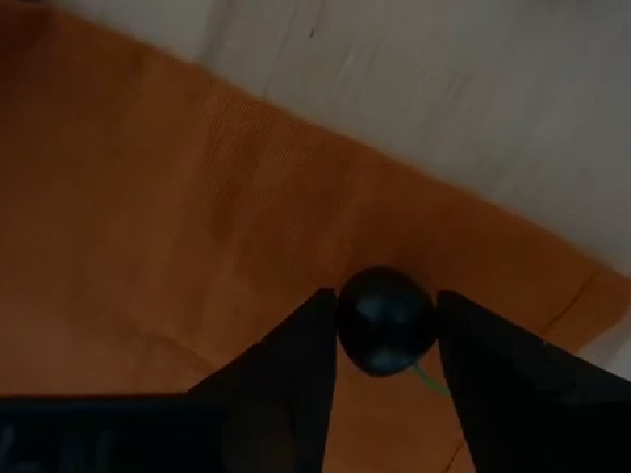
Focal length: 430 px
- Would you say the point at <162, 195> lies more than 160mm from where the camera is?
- No.
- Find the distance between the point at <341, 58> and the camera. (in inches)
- The point at <341, 58> sits about 3.9in away.
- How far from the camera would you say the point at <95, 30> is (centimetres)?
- 9.7cm from the camera.
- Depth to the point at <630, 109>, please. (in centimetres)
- Estimated at 9.8cm.
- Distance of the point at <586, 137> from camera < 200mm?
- Yes.
